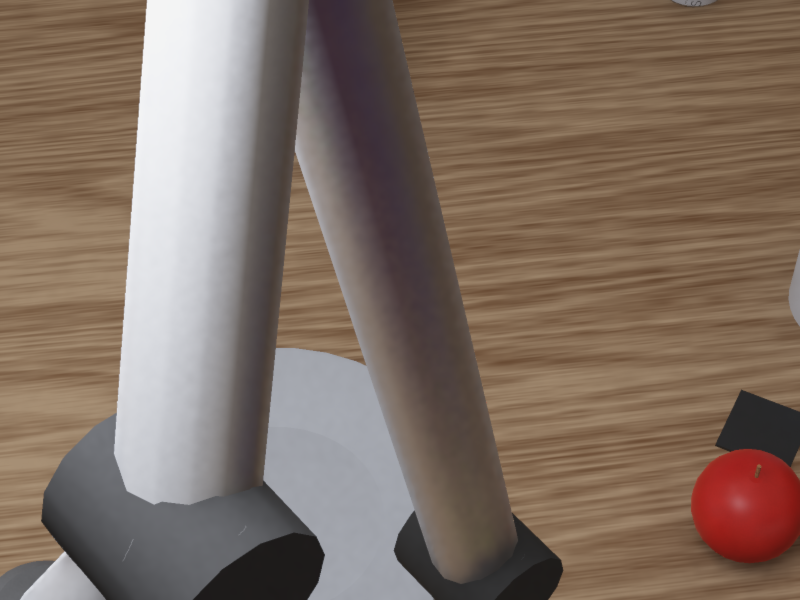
[request] Which of point <210, 522> and the tile seen at <761, 427> is at the front, depth-wise?
A: the tile seen at <761, 427>
B: point <210, 522>
[reply] B
[request] Which is the more faraway one, point <132, 370> or point <611, 132>?
A: point <611, 132>
B: point <132, 370>
[reply] A
[request] How much distance separates the camera from point <499, 44>?
A: 3.02 meters
B: 1.43 meters
C: 2.08 meters
[reply] B
